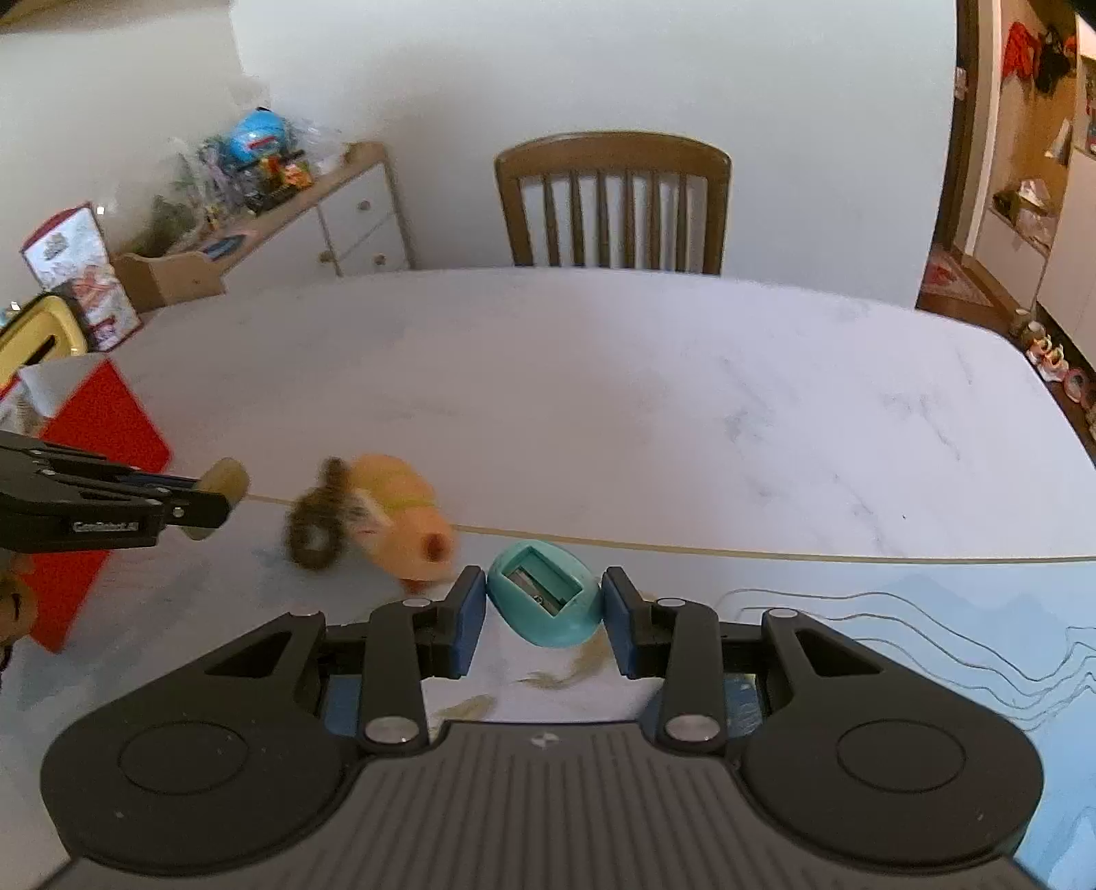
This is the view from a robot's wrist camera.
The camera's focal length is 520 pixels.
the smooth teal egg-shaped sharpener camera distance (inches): 5.4
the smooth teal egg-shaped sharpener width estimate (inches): 1.3
